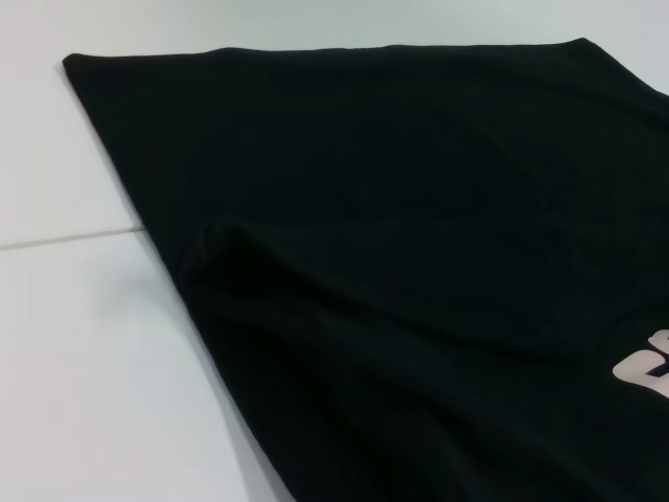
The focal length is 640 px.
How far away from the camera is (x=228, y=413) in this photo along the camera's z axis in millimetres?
253

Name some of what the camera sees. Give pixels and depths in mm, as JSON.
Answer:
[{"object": "shirt", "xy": [418, 261], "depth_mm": 343}]

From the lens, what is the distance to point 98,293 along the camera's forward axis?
287mm

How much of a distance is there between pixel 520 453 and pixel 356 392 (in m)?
0.067

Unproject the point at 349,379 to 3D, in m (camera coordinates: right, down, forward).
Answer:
(0.009, 0.050, 0.254)

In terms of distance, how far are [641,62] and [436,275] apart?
484mm

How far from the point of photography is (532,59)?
0.607 metres

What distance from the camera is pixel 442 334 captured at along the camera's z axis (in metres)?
0.299

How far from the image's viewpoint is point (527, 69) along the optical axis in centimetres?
58.4

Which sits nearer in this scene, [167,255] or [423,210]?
[167,255]

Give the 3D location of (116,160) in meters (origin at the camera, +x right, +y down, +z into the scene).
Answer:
(-0.118, -0.053, 0.358)

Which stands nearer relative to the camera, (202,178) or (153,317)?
(153,317)

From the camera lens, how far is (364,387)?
252 mm

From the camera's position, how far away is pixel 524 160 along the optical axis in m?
0.457

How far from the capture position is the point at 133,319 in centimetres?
28.0

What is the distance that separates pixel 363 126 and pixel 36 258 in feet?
0.778

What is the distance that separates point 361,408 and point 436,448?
0.103ft

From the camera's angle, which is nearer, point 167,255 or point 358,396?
point 358,396
